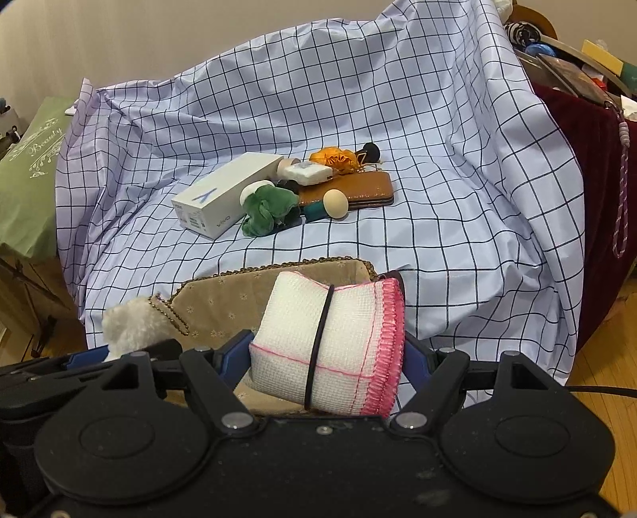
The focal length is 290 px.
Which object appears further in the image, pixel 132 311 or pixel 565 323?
pixel 565 323

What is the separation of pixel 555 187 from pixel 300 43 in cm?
53.4

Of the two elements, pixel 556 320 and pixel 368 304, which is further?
pixel 556 320

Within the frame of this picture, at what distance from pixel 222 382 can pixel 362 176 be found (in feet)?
1.340

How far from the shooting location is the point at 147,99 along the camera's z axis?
0.554m

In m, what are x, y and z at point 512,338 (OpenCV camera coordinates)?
(0.250, 0.101, 0.335)

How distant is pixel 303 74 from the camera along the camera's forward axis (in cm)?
52.4

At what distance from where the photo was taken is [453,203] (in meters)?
0.378

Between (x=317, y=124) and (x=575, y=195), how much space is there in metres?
0.511

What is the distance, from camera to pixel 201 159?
0.621 m

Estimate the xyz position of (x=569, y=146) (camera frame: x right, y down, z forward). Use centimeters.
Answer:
(27.1, -12.9, 23.0)

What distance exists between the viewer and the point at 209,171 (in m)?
0.601

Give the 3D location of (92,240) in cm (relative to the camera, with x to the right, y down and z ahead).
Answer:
(-43.5, -4.0, 42.8)

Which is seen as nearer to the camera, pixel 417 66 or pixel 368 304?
pixel 368 304

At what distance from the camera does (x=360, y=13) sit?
0.475 m

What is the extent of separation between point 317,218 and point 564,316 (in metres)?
0.351

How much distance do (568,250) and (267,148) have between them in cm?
59.1

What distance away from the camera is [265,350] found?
12.0cm

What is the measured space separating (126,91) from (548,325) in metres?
0.958

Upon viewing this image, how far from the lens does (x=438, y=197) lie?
0.396m

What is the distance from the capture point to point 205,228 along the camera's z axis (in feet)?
1.323

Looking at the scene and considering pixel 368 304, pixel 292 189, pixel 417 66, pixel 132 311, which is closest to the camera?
pixel 368 304

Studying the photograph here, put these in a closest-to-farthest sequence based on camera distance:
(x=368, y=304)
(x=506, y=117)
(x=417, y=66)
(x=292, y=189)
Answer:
(x=368, y=304)
(x=506, y=117)
(x=292, y=189)
(x=417, y=66)
